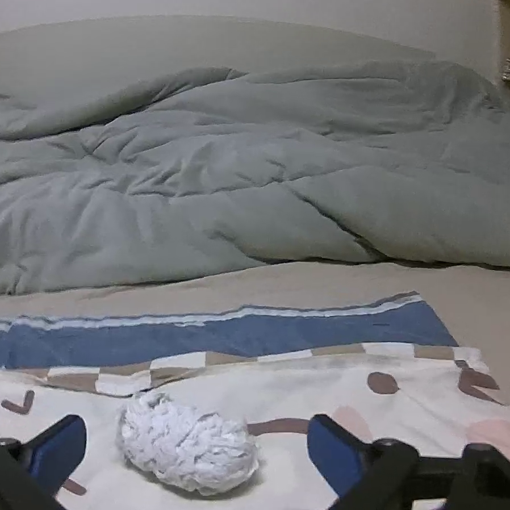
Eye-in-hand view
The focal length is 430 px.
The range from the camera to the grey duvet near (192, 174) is 49.3cm.
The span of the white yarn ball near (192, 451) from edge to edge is 4.3cm.
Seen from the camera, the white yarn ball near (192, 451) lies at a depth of 21.1cm.
